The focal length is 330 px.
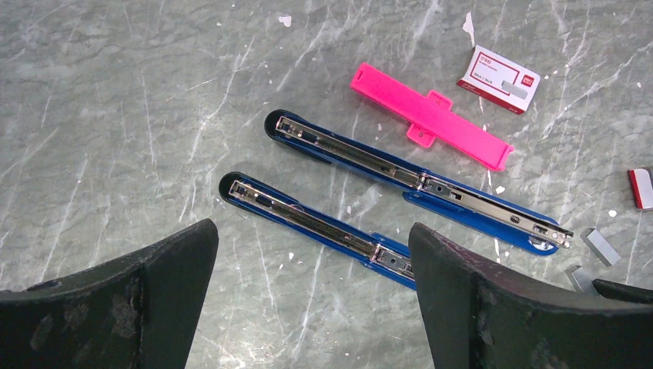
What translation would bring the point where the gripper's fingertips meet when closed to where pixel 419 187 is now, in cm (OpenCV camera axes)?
(8.6, -1.6, 13.5)

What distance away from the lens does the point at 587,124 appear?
32.0cm

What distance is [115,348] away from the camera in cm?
7.7

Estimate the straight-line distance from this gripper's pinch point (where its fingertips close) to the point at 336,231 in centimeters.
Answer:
13.5

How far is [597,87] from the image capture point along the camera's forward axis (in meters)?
0.322

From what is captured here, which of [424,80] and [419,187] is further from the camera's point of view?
[424,80]

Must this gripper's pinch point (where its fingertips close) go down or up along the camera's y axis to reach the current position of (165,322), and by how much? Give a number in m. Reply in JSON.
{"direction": "down", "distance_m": 0.024}

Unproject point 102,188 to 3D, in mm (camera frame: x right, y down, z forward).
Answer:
(-204, 2, 300)

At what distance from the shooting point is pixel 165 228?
0.983 ft

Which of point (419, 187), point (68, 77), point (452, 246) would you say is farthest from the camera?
point (68, 77)

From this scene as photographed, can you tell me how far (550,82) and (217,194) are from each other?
336 millimetres

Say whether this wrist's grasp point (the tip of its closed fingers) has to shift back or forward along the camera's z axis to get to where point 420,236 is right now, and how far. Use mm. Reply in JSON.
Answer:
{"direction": "back", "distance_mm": 19}

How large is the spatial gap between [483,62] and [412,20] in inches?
3.10

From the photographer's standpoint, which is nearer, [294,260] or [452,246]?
[452,246]

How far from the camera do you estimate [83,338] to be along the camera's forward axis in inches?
2.65

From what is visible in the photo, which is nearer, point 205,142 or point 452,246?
point 452,246

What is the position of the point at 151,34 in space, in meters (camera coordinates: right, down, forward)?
(-0.164, -0.144, 0.310)

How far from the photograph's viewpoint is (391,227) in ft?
1.006

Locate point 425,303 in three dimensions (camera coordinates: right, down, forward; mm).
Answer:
(38, 44, 124)

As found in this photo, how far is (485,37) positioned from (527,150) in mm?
117

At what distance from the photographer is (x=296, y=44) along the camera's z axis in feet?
1.031

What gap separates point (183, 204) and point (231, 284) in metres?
0.084

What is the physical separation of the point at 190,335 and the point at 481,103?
31.0 centimetres

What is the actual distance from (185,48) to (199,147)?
0.314ft

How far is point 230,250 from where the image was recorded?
30.0 centimetres

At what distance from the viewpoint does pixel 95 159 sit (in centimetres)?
30.1

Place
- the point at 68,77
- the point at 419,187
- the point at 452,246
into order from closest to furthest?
1. the point at 452,246
2. the point at 419,187
3. the point at 68,77
